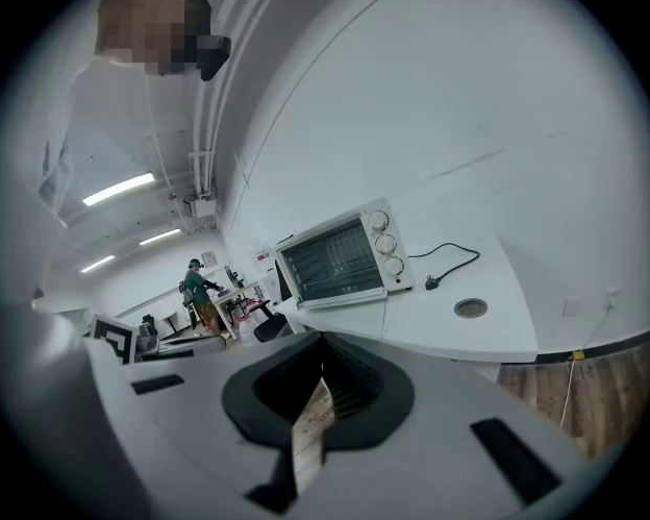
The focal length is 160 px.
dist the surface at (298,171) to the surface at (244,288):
224.7 cm
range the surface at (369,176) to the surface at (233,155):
235.6 cm
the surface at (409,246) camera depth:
74.5 cm
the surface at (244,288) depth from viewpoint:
258.1 cm
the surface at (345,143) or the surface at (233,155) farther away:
the surface at (233,155)
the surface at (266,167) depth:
143.8 cm
